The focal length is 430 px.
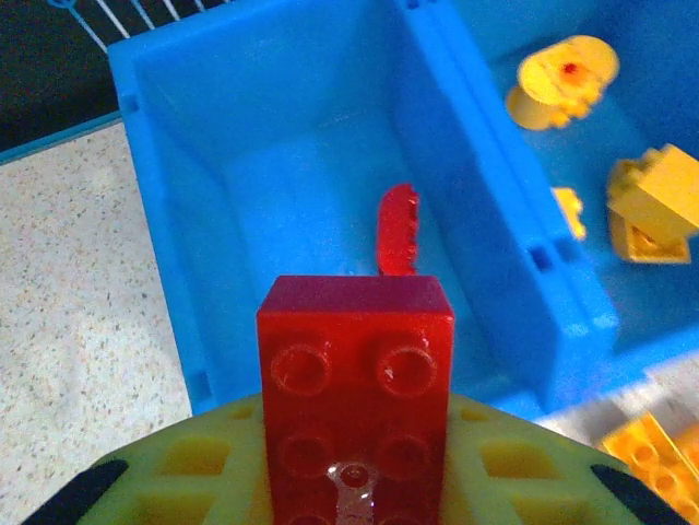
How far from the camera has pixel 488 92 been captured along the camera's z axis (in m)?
0.184

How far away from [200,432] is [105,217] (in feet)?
0.954

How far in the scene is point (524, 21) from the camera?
274 mm

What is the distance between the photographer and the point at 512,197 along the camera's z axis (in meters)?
0.172

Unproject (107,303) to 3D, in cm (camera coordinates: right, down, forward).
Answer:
(-16.8, 2.9, 29.4)

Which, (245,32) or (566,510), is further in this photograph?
(245,32)

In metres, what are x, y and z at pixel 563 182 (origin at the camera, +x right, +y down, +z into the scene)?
(0.143, -0.053, 0.284)

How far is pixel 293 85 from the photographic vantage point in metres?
0.259

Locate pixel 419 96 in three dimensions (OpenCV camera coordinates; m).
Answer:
(0.037, -0.086, 0.220)

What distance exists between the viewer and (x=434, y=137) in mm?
222

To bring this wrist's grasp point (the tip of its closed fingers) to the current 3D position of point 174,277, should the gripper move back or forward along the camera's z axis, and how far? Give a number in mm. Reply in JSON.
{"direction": "forward", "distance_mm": 83}

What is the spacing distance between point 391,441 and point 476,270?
0.174 metres

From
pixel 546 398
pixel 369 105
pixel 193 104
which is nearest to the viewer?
pixel 546 398

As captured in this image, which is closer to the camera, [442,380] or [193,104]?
[442,380]

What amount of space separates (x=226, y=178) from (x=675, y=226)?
10.94 inches

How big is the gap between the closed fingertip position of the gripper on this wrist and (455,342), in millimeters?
191

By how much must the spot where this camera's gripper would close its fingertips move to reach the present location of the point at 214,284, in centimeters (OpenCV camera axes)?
(-6.7, -2.3, 11.4)

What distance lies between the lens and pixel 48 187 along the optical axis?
12.61 inches

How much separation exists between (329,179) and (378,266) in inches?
3.13

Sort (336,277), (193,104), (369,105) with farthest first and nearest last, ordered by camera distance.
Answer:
(369,105), (193,104), (336,277)

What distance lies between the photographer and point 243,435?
0.071m

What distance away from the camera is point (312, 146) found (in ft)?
1.001

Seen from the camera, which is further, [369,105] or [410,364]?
[369,105]

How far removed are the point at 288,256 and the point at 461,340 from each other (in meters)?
0.124

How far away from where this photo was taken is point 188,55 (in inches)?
8.42

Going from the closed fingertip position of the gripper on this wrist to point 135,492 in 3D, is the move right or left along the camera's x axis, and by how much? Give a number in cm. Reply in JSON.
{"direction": "left", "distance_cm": 3.0}

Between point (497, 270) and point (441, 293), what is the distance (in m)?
0.138
